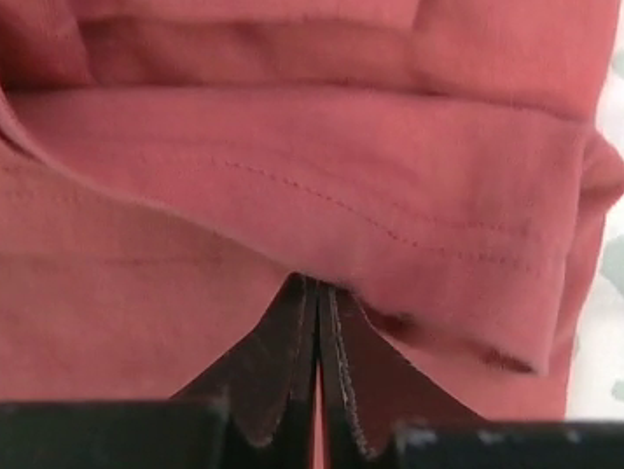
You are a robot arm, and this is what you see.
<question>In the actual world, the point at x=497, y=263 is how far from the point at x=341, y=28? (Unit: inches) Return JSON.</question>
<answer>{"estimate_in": 2.2}</answer>
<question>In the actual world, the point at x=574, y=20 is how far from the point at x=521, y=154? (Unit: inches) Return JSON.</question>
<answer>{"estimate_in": 1.2}</answer>
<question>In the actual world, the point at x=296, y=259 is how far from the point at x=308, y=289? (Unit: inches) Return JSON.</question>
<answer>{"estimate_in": 0.3}</answer>
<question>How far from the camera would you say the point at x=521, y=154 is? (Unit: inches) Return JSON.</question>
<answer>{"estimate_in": 5.1}</answer>
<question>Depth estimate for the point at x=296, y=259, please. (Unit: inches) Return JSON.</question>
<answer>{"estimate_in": 5.1}</answer>
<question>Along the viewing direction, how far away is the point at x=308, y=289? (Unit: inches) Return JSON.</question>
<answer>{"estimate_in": 5.2}</answer>
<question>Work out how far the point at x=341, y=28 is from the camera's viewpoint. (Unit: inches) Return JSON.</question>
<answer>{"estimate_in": 5.5}</answer>
